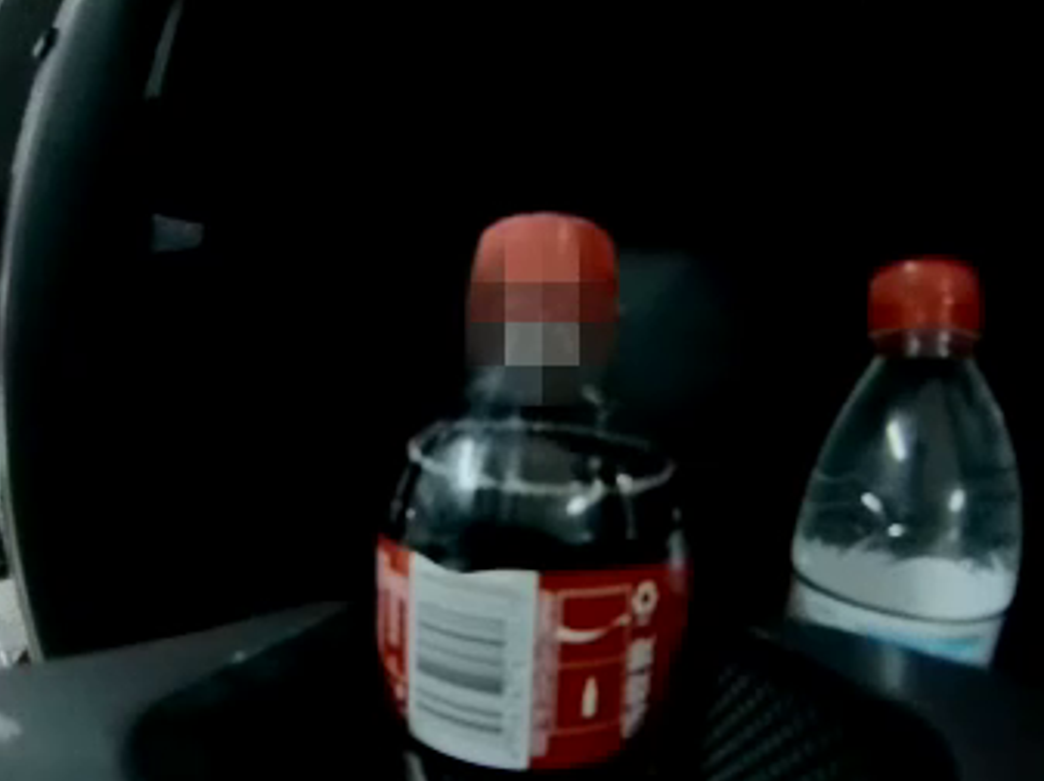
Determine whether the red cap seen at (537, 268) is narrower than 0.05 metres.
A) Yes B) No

A

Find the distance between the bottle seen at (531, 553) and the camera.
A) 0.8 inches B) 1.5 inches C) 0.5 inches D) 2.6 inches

D

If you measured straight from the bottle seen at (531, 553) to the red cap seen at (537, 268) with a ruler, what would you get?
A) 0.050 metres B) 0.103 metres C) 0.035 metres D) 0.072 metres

A

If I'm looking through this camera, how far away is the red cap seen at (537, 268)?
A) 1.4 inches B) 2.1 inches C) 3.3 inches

C

